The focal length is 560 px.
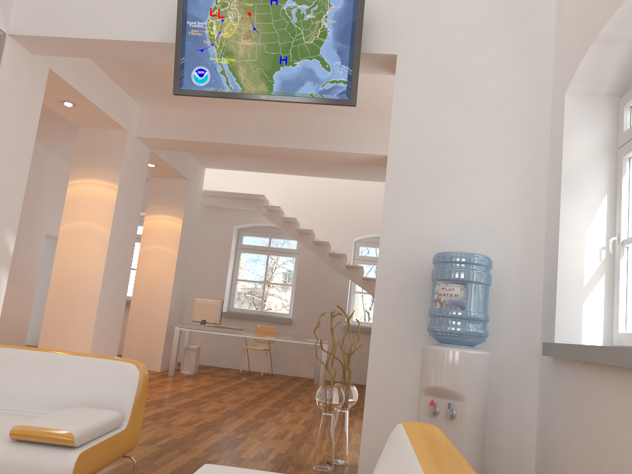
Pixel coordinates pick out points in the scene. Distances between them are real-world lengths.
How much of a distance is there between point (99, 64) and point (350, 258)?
5.79m

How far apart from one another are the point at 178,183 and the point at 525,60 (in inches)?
243

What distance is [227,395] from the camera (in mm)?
6767

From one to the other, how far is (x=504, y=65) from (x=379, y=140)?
8.62 ft

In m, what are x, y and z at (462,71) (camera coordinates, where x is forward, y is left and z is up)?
(4.12, -1.07, 1.21)

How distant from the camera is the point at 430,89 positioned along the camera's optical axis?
4.12 m

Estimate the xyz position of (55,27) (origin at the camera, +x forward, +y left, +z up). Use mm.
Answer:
(4552, 2096, 1691)

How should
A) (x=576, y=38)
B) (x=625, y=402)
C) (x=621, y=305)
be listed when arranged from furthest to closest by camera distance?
(x=576, y=38), (x=621, y=305), (x=625, y=402)

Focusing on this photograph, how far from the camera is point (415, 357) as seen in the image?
151 inches

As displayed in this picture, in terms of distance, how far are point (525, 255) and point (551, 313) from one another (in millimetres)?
466

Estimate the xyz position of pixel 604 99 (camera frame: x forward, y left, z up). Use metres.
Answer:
(3.67, -1.88, 0.89)

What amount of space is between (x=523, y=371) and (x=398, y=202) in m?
1.40

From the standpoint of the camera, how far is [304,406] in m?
6.58

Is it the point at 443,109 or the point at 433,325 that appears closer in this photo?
the point at 433,325

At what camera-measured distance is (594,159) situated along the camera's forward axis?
11.8 feet

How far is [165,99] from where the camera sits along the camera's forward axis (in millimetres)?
6721

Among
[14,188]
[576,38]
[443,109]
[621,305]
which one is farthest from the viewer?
[14,188]

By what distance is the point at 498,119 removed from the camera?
403cm

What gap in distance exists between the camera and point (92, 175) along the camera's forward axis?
266 inches

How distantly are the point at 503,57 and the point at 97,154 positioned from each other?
4824mm

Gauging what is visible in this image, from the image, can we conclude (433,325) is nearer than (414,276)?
Yes

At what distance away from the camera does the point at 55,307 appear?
21.4 feet

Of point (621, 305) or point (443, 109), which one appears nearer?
point (621, 305)
